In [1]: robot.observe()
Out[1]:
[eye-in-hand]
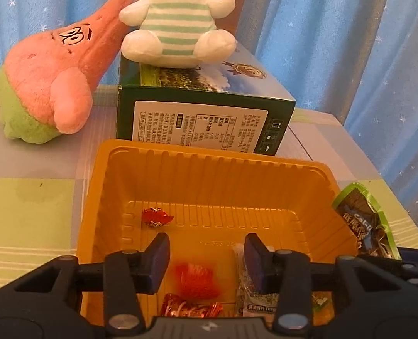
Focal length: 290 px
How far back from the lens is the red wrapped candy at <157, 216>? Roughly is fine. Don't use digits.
Twenty-nine centimetres.
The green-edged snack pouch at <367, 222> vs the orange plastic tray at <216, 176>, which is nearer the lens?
The green-edged snack pouch.
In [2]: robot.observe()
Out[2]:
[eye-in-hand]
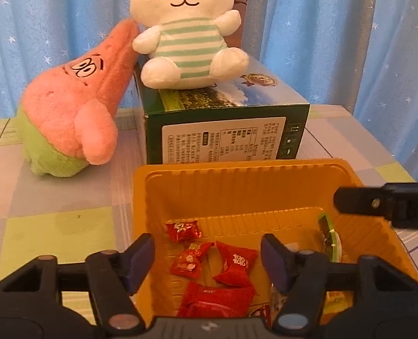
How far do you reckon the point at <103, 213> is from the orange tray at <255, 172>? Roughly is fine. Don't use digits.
Nineteen centimetres.
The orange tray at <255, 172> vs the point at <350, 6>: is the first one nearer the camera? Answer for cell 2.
Yes.
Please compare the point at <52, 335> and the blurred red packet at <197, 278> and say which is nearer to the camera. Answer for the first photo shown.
The point at <52, 335>.
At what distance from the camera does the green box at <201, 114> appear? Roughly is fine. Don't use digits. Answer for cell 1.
Thirty centimetres.
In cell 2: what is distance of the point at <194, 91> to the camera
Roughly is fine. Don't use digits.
Thirty-three centimetres.
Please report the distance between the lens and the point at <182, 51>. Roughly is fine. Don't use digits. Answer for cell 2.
Twenty-eight centimetres.
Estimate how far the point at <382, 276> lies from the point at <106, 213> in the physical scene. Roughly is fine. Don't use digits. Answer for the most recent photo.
Thirty-two centimetres.
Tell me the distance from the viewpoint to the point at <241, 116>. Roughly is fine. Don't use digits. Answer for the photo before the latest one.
Thirty-two centimetres.
